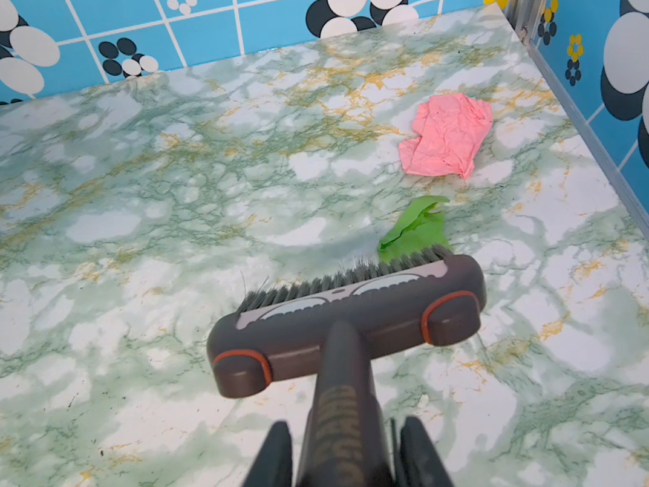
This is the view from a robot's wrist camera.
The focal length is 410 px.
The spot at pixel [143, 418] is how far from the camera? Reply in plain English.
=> The image puts the spot at pixel [143, 418] at a depth of 36.6 cm.
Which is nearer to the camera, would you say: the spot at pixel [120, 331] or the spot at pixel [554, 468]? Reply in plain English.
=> Between the spot at pixel [120, 331] and the spot at pixel [554, 468], the one closer to the camera is the spot at pixel [554, 468].
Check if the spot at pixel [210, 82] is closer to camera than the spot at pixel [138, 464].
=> no
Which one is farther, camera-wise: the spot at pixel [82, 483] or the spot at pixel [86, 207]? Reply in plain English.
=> Of the spot at pixel [82, 483] and the spot at pixel [86, 207], the one farther from the camera is the spot at pixel [86, 207].
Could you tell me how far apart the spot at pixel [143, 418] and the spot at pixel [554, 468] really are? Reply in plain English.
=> The Euclidean distance from the spot at pixel [143, 418] to the spot at pixel [554, 468] measures 32.9 cm.
